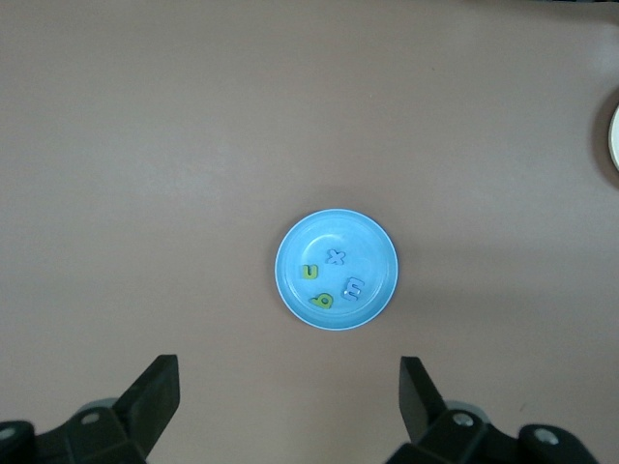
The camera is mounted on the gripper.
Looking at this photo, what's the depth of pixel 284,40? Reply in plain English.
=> Approximately 24 inches.
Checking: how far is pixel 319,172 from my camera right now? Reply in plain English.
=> Close to 25 inches.
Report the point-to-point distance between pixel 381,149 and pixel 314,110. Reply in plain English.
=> It's about 5 inches.
